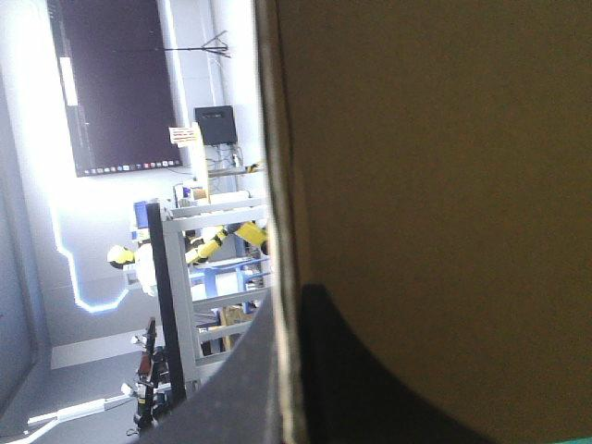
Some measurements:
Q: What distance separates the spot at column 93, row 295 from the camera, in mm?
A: Roughly 6362 millimeters.
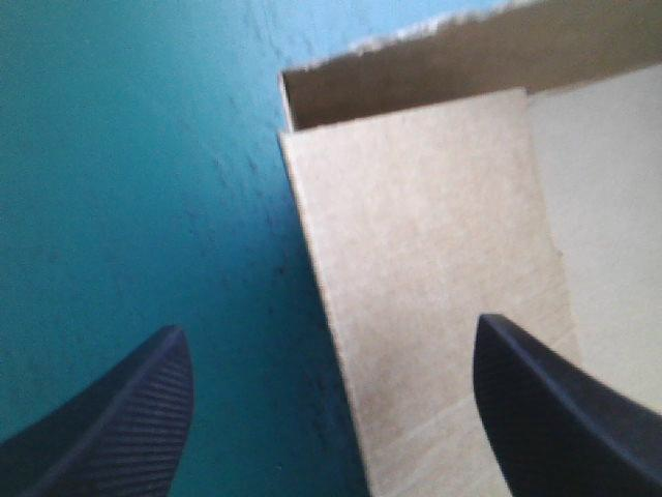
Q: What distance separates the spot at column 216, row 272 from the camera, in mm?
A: Roughly 244 millimeters.
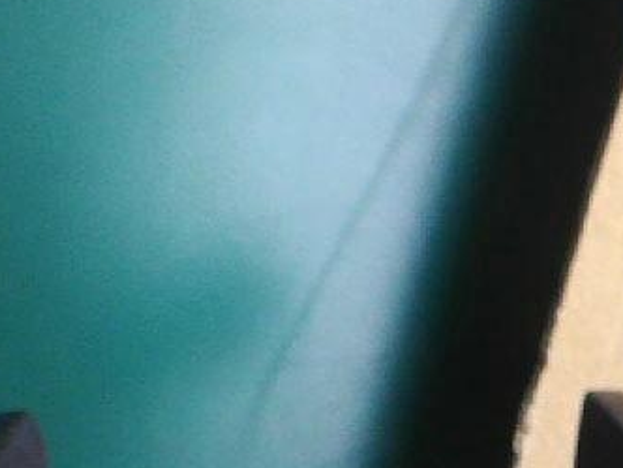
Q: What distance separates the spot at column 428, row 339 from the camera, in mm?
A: Roughly 217 millimeters.
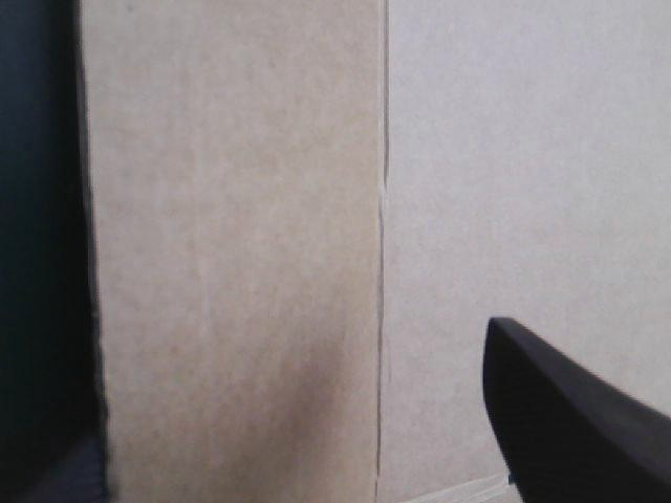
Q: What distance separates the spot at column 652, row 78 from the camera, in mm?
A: Roughly 215 millimeters.
